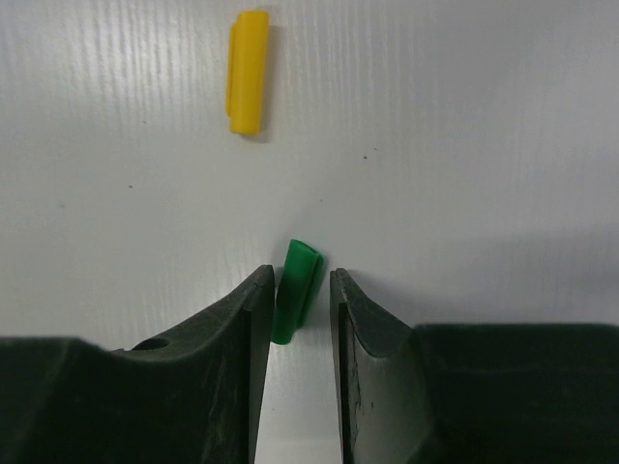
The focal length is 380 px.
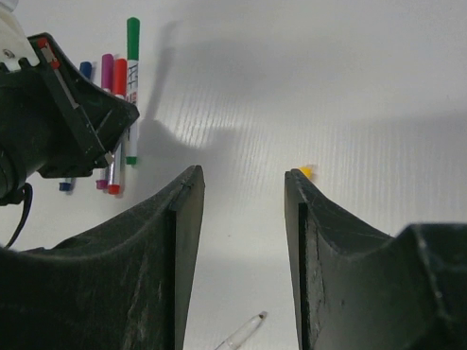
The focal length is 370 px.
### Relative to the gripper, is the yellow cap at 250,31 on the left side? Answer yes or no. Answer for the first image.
yes

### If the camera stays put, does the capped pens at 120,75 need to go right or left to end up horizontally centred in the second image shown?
right

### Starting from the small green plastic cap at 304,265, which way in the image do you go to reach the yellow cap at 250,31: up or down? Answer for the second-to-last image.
up

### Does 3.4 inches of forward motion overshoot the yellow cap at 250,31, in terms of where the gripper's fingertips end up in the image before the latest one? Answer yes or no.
yes

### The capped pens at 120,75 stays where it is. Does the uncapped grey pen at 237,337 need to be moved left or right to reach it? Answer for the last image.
left

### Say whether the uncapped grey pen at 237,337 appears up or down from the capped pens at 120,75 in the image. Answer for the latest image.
down

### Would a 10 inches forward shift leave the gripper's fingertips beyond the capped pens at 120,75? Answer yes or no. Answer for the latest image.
yes

